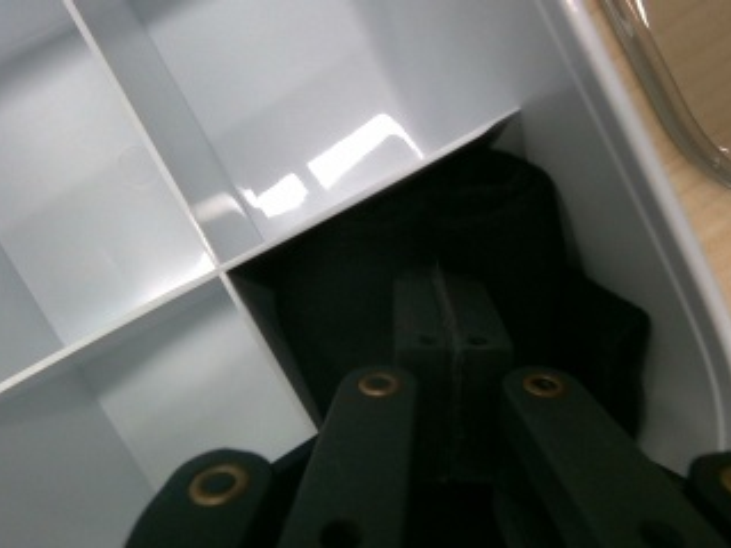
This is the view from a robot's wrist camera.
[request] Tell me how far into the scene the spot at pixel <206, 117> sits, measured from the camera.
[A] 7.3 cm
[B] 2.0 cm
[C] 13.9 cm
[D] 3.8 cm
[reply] C
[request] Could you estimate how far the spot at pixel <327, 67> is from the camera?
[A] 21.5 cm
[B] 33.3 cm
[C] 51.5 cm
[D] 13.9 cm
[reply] D
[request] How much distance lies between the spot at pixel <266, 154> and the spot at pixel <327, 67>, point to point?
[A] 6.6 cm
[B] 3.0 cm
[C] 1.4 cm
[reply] B
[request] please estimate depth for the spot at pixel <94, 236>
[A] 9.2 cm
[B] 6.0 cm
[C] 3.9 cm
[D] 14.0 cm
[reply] D
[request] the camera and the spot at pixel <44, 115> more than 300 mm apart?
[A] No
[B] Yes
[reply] A
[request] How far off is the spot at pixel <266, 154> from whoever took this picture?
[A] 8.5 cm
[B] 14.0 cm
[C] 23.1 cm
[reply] B
